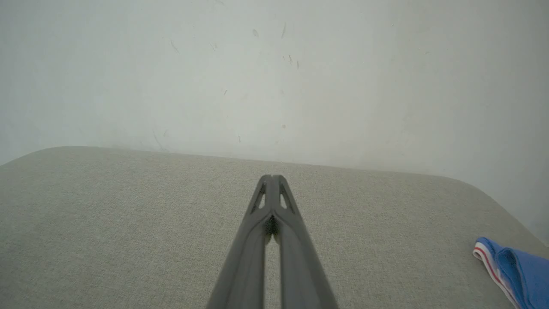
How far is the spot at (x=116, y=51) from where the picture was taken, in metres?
The camera is 0.531 metres from the spot at (x=116, y=51).
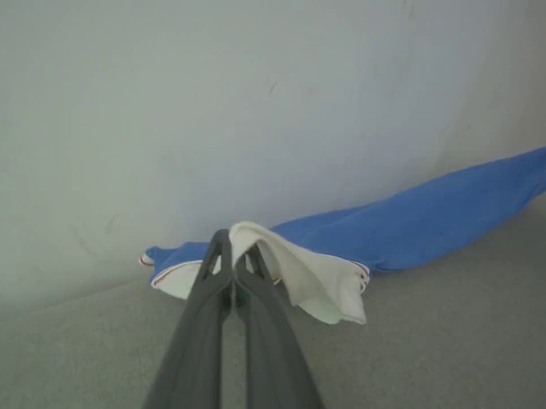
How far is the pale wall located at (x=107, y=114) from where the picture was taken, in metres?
The camera is 0.259 metres from the pale wall located at (x=107, y=114).
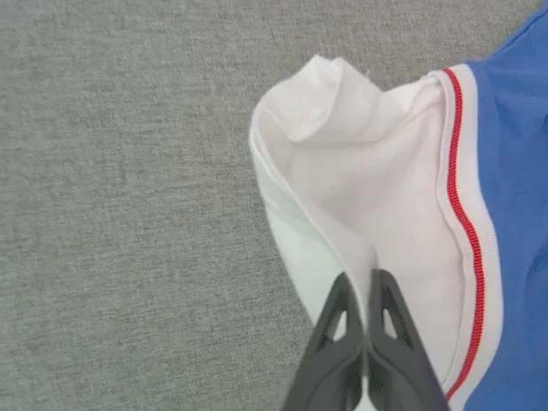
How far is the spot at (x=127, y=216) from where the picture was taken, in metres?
The camera is 0.156 metres from the spot at (x=127, y=216).
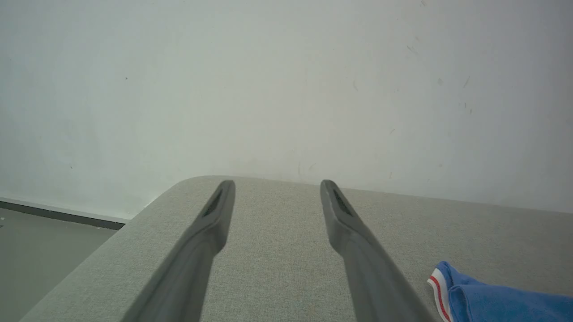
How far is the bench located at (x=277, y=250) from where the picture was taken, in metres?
The camera is 0.303 metres from the bench located at (x=277, y=250).
